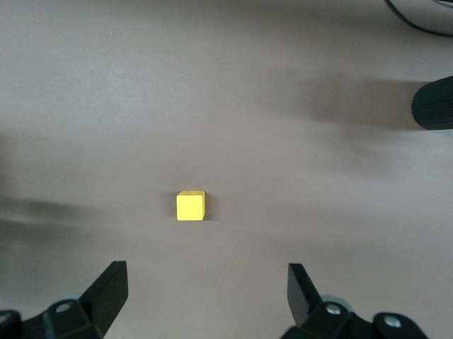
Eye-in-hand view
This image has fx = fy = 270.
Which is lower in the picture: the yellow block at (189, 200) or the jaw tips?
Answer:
the jaw tips
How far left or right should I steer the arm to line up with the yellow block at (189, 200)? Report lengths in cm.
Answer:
left by 6.0 centimetres
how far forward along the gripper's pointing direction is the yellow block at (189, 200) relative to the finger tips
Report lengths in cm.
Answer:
35.8 centimetres
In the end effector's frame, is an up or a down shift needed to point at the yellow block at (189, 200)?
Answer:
down
